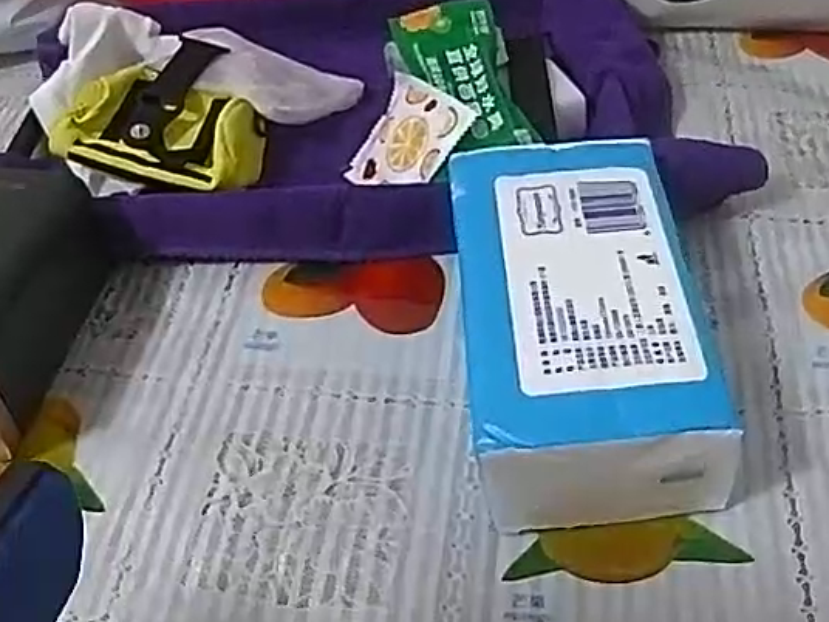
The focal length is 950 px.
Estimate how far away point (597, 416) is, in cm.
30.3
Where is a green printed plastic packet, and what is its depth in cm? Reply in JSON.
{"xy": [444, 45], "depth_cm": 49.4}
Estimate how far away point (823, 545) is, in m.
0.32
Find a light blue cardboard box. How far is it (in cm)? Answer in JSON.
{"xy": [599, 401], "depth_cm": 30.7}
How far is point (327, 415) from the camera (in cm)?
38.1
